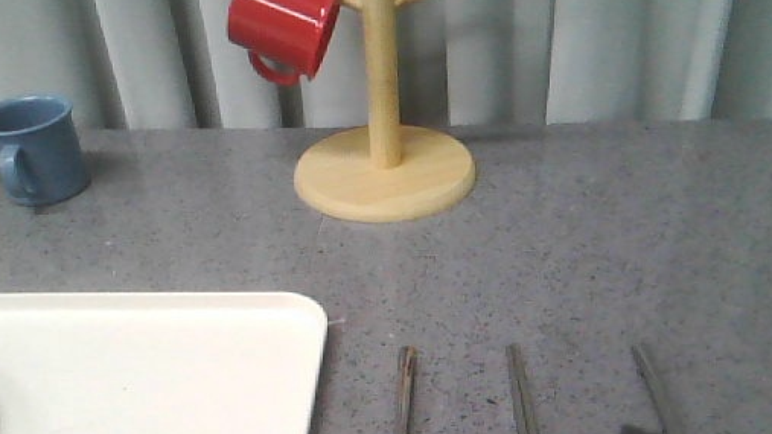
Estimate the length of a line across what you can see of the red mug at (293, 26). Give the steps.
True span: about 7.1 cm
Opposite edges: (230, 4), (329, 39)
Span in pixels = sqrt((329 - 230)^2 + (39 - 4)^2) = 105 px
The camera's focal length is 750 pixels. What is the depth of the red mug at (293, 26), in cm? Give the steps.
Depth = focal length * true span / span in pixels = 750 * 7.1 / 105 = 50.7 cm
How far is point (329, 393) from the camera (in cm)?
42.1
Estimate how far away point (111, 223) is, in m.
0.58
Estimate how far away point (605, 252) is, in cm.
51.7
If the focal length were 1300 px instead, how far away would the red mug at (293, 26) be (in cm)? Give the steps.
Depth = focal length * true span / span in pixels = 1300 * 7.1 / 105 = 87.9 cm
